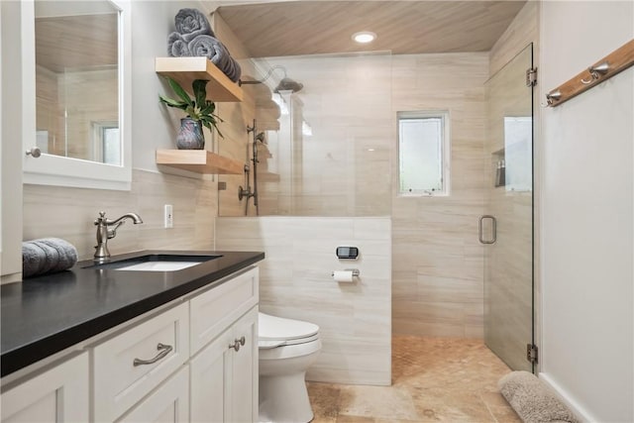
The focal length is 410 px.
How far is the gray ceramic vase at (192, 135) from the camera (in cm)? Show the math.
Edges: (189, 117), (189, 149)
True span ≈ 15.6 cm
Apparent span = 149 - 117 = 32 px
Depth = focal length · true span / apparent span = 410 · 15.6 / 32 = 199.9 cm
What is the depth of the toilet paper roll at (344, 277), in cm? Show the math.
Edges: (332, 276), (353, 276)
True span ≈ 12.7 cm
Apparent span = 353 - 332 = 21 px
Depth = focal length · true span / apparent span = 410 · 12.7 / 21 = 248.0 cm
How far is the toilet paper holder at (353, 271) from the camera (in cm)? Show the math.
Edges: (332, 273), (359, 273)
True span ≈ 16.8 cm
Apparent span = 359 - 332 = 27 px
Depth = focal length · true span / apparent span = 410 · 16.8 / 27 = 255.1 cm
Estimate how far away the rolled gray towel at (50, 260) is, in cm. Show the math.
Edges: (22, 260), (77, 251)
True span ≈ 14.7 cm
Apparent span = √((77 - 22)² + (260 - 251)²) = 56 px
Depth = focal length · true span / apparent span = 410 · 14.7 / 56 = 107.6 cm
